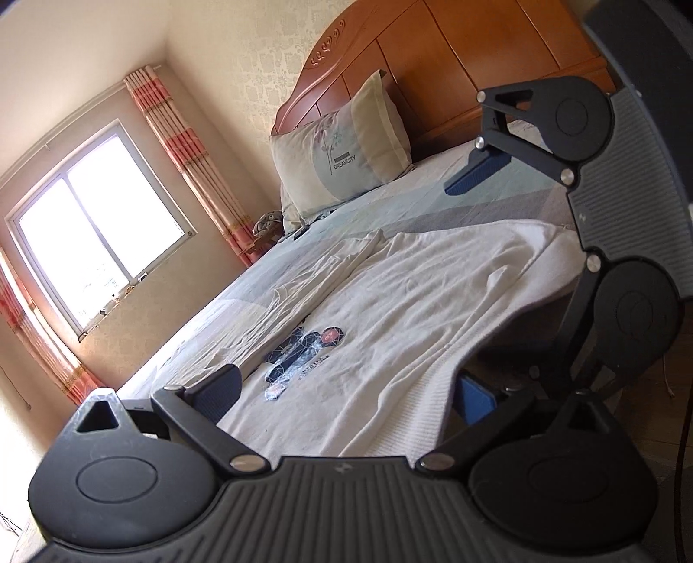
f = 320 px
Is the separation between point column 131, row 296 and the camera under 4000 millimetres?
yes
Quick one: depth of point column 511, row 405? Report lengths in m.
Estimated at 0.081 metres.
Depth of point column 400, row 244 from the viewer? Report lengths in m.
The camera is 0.423 metres from point column 400, row 244.
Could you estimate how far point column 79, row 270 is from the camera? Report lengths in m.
That's 2.049 metres.
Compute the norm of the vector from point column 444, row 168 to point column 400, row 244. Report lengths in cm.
I get 38.1 centimetres.
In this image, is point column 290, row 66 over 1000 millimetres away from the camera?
yes
